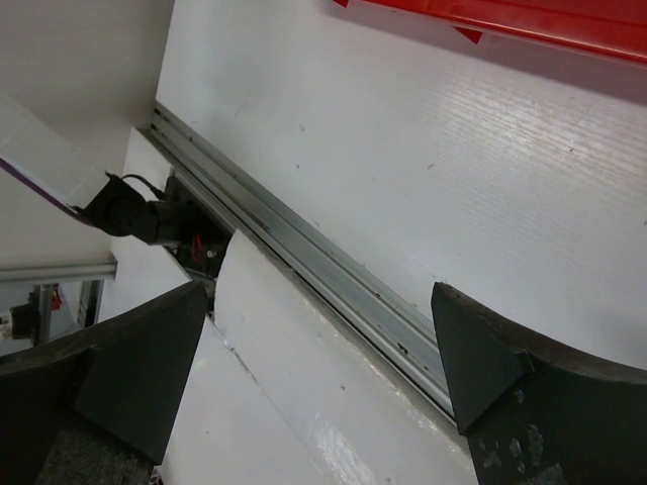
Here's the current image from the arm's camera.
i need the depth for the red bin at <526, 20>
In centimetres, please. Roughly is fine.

Around 19 cm

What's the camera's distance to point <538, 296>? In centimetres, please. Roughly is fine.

Around 26 cm

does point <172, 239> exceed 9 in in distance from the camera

Yes

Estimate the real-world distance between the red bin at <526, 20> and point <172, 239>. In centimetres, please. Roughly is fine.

Around 48 cm

